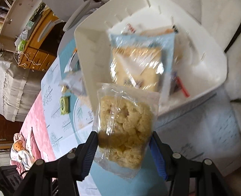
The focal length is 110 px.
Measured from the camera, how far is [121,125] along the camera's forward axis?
0.11 metres

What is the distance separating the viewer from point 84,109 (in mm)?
342

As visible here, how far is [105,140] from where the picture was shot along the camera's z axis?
0.366ft

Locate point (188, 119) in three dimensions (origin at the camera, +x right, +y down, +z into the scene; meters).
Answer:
(0.138, 0.042, 0.200)

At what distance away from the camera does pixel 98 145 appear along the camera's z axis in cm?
11.6

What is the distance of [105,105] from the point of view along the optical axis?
114 mm

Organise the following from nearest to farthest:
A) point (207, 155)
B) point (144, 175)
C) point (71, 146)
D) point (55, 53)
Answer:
point (207, 155)
point (144, 175)
point (71, 146)
point (55, 53)

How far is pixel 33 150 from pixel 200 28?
4.458ft

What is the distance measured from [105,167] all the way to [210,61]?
24.7 centimetres

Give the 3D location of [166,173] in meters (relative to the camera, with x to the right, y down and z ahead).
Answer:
(0.030, 0.050, 0.059)

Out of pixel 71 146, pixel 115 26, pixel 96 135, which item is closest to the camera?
pixel 96 135

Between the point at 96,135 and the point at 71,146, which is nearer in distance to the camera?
the point at 96,135

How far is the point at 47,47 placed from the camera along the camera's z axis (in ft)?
3.65

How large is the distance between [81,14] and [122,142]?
0.61 metres

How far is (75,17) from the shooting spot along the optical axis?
16.60 inches

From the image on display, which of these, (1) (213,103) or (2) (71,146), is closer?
(1) (213,103)

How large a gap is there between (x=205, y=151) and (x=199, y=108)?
9.7 centimetres

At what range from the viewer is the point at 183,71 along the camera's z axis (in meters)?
0.21

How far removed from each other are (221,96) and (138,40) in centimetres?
20.4

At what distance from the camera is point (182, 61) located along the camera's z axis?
0.694 ft

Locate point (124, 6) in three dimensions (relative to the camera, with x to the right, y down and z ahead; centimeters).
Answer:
(1.0, -27.5, 26.3)

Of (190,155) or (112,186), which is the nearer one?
(190,155)

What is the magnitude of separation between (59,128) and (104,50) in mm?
346
